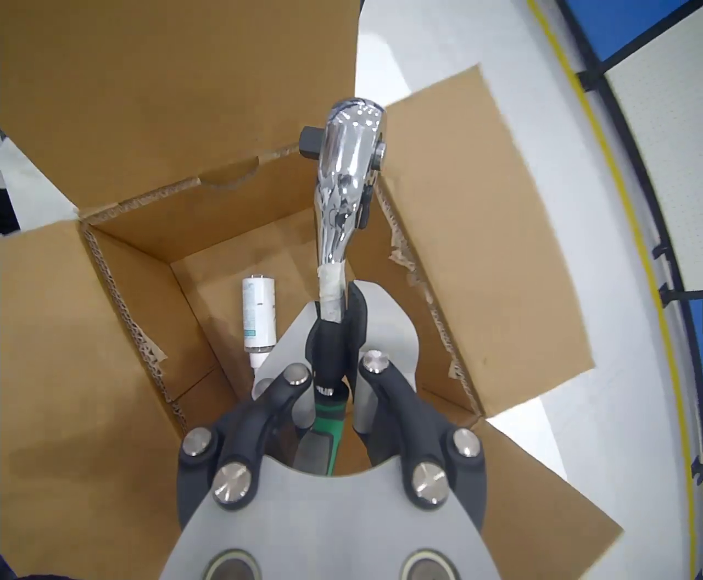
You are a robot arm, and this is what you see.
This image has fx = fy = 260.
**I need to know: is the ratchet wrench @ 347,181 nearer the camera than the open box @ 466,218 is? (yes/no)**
yes

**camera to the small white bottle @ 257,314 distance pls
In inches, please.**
12.4 inches

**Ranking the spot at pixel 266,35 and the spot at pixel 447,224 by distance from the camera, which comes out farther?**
the spot at pixel 447,224

